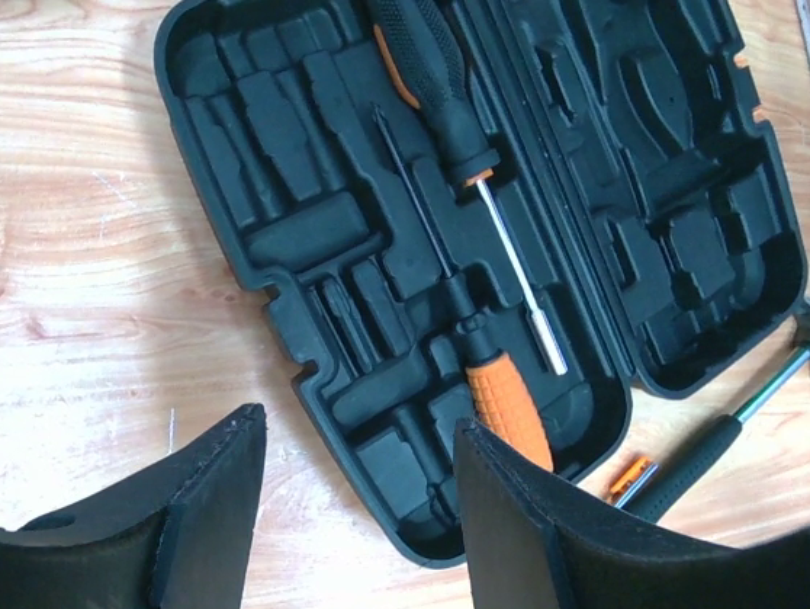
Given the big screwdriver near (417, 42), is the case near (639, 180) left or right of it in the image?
right
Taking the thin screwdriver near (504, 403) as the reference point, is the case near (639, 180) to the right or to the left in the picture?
right
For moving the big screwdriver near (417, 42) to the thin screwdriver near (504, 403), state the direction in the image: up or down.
down
